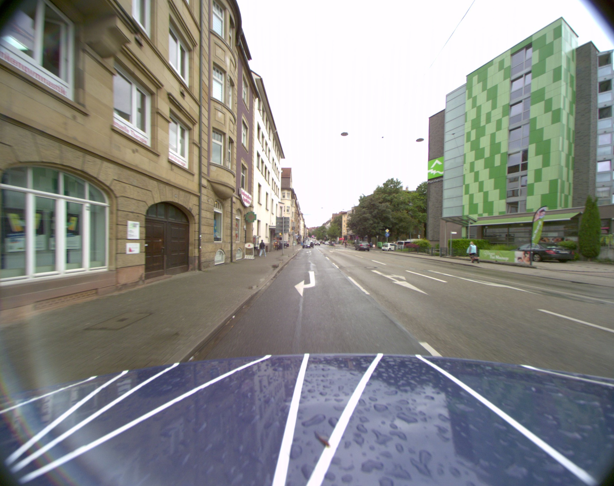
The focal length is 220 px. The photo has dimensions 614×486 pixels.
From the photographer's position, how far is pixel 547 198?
20975 millimetres

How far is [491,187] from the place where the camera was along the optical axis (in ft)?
82.0

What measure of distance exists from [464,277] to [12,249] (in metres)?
14.0

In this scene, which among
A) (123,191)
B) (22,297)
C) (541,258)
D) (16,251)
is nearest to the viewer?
(22,297)

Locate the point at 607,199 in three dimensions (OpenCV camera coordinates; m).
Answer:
(29.53, -4.25, 21.32)

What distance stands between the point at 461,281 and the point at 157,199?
11.5 meters

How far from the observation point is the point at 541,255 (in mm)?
15952

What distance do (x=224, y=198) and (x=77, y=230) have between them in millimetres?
7169

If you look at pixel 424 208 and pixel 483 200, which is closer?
pixel 483 200

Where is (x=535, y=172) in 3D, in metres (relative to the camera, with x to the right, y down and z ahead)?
(22.81, -7.04, 21.77)

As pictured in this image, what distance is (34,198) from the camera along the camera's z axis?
4534 mm

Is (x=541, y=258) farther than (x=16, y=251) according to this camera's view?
Yes

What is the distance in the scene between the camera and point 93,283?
518 cm

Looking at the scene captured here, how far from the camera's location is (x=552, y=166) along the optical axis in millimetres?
20659

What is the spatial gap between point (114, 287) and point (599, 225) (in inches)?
1076

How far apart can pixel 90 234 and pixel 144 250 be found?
153 cm

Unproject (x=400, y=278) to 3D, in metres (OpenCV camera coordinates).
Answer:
(4.01, 1.51, 9.26)

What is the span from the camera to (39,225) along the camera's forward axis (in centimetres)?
462

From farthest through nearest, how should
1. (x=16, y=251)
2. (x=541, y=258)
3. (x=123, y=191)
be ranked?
(x=541, y=258) → (x=123, y=191) → (x=16, y=251)

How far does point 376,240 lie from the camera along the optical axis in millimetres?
54151

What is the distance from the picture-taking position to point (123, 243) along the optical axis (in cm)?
595

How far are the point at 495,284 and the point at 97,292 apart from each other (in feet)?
41.5

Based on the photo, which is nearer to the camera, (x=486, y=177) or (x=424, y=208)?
(x=486, y=177)
